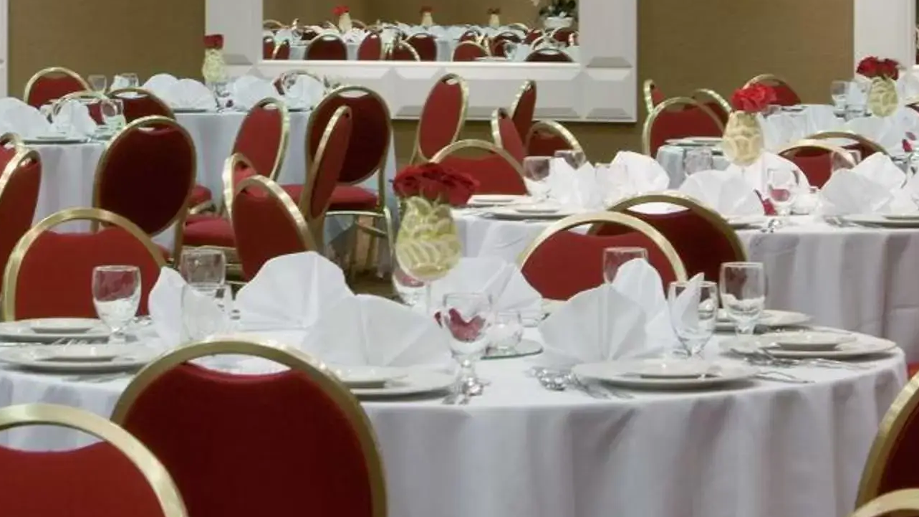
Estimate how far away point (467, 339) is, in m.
4.332
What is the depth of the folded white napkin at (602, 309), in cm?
443.8
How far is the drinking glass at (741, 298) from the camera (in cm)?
466.0
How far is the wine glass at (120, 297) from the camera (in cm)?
462.5
